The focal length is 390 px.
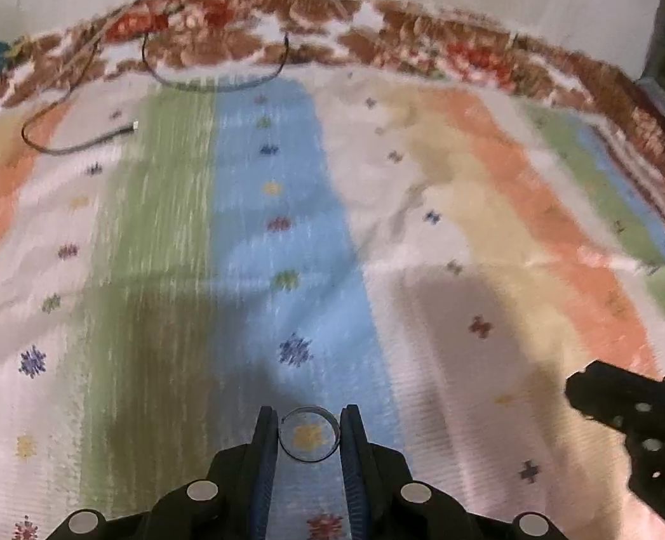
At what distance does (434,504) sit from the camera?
0.219 ft

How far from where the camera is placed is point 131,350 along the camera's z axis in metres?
0.229

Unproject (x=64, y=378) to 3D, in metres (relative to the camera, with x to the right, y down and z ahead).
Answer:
(-0.175, 0.066, 0.204)

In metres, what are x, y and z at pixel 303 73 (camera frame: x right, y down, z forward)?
(-0.039, -0.304, 0.545)

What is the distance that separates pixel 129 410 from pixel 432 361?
0.664 ft

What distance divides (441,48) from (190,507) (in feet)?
2.686

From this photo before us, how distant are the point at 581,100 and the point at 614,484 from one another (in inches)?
32.59

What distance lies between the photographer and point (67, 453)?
0.574 ft

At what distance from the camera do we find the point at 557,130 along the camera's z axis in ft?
1.935

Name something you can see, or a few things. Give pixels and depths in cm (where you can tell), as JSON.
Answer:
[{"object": "cable", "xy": [112, 134]}, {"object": "thin ring", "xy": [309, 436]}, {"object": "striped cloth", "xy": [174, 262], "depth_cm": 28.5}]

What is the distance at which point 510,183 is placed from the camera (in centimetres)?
43.0

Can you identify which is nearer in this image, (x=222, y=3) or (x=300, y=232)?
(x=300, y=232)

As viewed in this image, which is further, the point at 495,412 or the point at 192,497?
the point at 495,412

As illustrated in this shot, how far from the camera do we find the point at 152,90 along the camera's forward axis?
472mm

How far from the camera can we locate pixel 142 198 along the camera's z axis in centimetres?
32.8

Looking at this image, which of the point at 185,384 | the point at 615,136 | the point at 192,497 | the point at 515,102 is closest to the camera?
the point at 192,497

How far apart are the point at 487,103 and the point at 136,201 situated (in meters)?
0.556

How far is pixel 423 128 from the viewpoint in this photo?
18.63 inches
